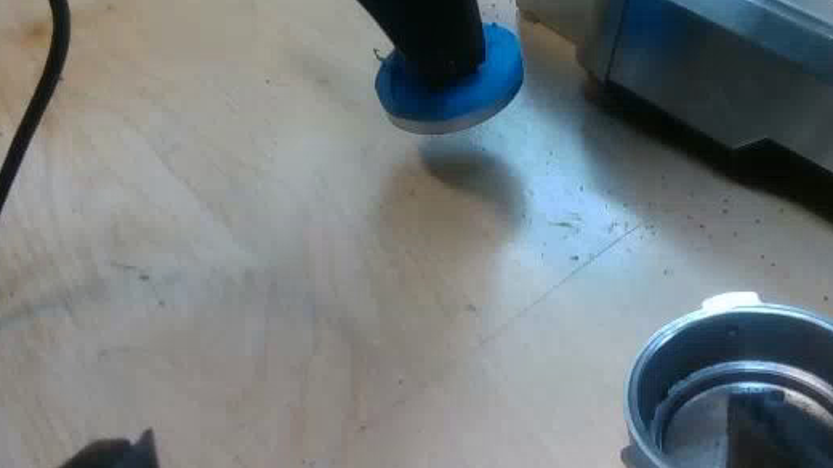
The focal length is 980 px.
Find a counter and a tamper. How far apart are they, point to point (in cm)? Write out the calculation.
Counter: at (244, 270), depth ~ 33.0 cm
Tamper: at (478, 84), depth ~ 32.1 cm
Gap in the image plane ~ 9.9 cm
Depth gap = 33.0 - 32.1 = 0.9 cm
Straight-line distance = sqrt(gap in the image plane**2 + depth gap**2) = sqrt(9.9**2 + 0.9**2) = 9.9 cm
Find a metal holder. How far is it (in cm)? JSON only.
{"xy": [646, 406], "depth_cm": 24.0}
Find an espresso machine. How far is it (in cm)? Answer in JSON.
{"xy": [756, 13], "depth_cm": 30.2}
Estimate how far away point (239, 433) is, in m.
0.283
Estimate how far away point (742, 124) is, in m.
0.313
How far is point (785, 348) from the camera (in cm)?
25.1
